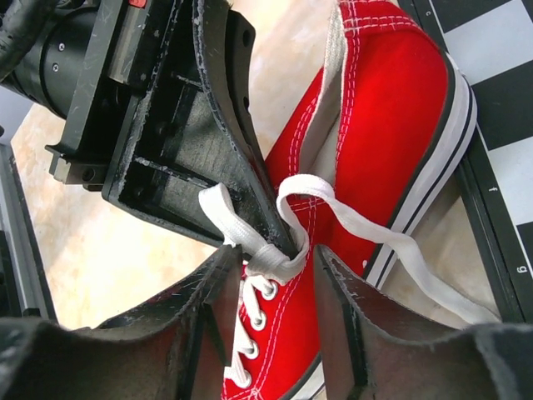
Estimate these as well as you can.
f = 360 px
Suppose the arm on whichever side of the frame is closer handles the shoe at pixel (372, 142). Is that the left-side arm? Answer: no
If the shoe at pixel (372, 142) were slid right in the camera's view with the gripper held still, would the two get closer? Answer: no
